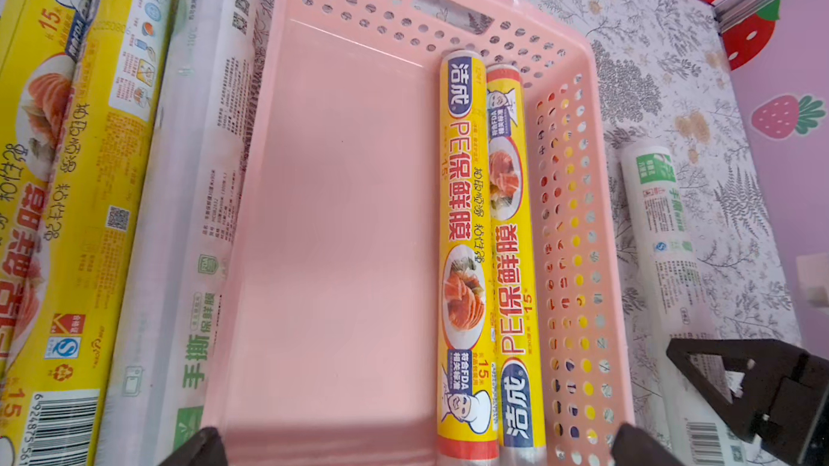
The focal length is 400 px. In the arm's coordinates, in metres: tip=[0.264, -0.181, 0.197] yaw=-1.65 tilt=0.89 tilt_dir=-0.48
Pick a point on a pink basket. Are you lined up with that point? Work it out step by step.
Pink basket: at (322, 390)
Where the gripper would land if lowered vertically: (299, 391)
Offset right in the picture ≈ 0.014 m
Offset up in the picture ≈ 0.000 m
Picture right, in the arm's axes = (cos(yaw), sin(yaw)) = (cos(-1.65), sin(-1.65)) = (-0.079, -0.997)
Picture up, in the arm's axes = (-sin(yaw), cos(yaw)) = (0.997, -0.079)
Move = offset right × picture right + offset up × picture up = 0.014 × (-0.079, -0.997) + 0.000 × (0.997, -0.079) = (-0.001, -0.014) m
Goal = tip + move = (0.264, -0.181) + (-0.001, -0.014) = (0.263, -0.195) m
Length of the move = √((-0.001)² + (-0.014)²) = 0.014 m
Lined up (within 0.02 m)? 0.014 < 0.02, so yes
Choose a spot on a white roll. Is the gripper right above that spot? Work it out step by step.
White roll: at (707, 448)
Where the gripper would land if lowered vertically: (299, 391)
Offset right in the picture ≈ 0.332 m
Offset up in the picture ≈ -0.051 m
Picture right, in the arm's axes = (cos(yaw), sin(yaw)) = (cos(-1.65), sin(-1.65)) = (-0.079, -0.997)
Picture up, in the arm's axes = (-sin(yaw), cos(yaw)) = (0.997, -0.079)
Move = offset right × picture right + offset up × picture up = 0.332 × (-0.079, -0.997) + (-0.051) × (0.997, -0.079) = (-0.077, -0.327) m
Goal = tip + move = (0.264, -0.181) + (-0.077, -0.327) = (0.187, -0.508) m
Length of the move = √((-0.077)² + (-0.327)²) = 0.336 m
Lined up (within 0.02 m)? 0.336 ≥ 0.02, so no
